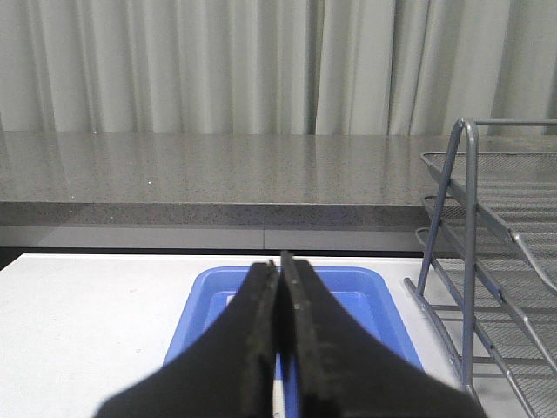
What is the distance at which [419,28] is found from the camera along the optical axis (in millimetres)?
1110

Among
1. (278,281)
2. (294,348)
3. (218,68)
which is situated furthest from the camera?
(218,68)

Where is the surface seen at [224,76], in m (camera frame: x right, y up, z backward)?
(-0.153, 0.314, -1.184)

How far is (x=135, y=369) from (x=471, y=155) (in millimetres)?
425

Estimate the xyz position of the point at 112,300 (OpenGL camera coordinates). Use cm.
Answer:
(-23.7, -15.7, -61.1)

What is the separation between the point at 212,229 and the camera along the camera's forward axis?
734 millimetres

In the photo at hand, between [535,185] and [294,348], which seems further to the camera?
[535,185]

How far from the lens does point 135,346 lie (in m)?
0.517

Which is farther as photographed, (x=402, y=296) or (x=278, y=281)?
(x=402, y=296)

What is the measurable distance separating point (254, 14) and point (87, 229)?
685mm

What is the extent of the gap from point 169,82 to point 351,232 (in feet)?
2.425

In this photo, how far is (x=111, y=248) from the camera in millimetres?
751

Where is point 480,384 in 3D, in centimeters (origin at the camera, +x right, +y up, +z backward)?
(21.5, -20.8, -45.9)

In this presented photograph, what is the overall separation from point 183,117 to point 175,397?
1238 mm

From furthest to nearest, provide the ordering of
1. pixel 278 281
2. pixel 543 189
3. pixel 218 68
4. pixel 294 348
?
1. pixel 218 68
2. pixel 543 189
3. pixel 278 281
4. pixel 294 348

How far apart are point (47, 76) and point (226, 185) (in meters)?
0.754

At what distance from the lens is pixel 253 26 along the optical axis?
1109mm

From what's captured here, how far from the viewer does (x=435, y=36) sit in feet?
3.655

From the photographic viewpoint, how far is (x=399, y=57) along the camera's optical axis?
1.151m

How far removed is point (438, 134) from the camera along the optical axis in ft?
4.039

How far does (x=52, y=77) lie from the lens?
1.199 metres

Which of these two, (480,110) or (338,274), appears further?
(480,110)

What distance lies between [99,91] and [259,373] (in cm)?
127.8
